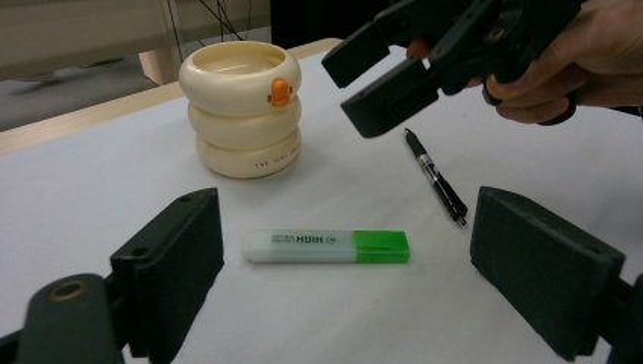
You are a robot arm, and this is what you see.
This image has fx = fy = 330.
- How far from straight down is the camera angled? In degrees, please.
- 50 degrees
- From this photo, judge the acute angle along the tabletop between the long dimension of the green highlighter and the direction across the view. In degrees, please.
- 1 degree
